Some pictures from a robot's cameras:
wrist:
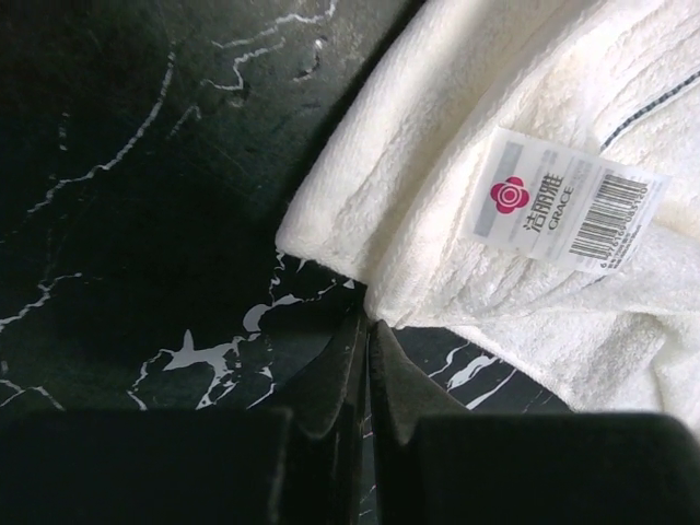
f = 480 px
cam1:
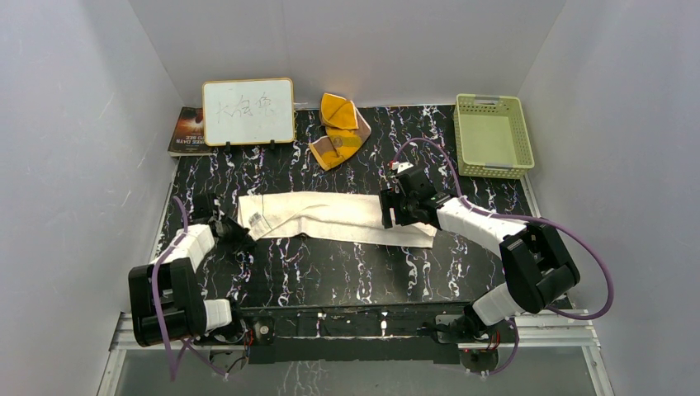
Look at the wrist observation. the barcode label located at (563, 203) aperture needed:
36mm
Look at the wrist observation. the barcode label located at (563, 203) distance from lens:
142mm
